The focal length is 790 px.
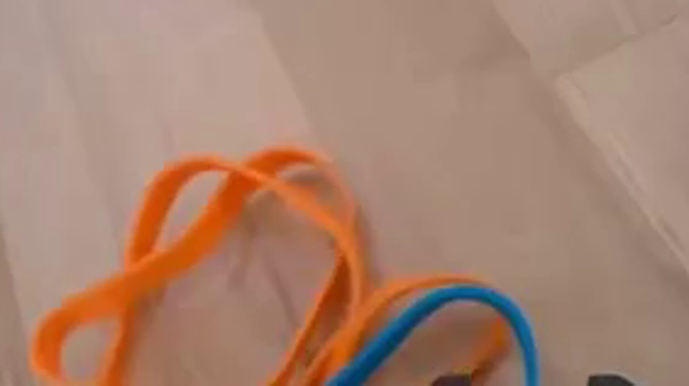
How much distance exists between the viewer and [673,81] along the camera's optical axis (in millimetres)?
155

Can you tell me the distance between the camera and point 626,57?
161 millimetres

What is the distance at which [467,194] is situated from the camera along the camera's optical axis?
15.3 centimetres

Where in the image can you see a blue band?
(528,382)

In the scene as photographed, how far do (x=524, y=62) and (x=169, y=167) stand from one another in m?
0.075

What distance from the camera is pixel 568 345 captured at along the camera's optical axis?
0.132m

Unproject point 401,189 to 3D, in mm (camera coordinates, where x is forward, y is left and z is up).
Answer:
(158, -12, 1)

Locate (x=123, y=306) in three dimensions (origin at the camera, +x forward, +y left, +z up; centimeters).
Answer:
(15.7, 4.2, -2.2)

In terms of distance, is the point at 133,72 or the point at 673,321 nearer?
the point at 673,321

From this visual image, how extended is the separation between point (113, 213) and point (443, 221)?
7.0 centimetres

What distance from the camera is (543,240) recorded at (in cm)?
14.4

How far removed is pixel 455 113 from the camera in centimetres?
16.4

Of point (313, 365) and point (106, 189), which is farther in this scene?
point (106, 189)

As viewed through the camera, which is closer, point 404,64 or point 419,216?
point 419,216

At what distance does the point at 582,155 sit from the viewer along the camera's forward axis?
15.1cm

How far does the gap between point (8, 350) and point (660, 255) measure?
126 mm

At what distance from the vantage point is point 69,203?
0.583ft

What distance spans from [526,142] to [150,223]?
0.076 m
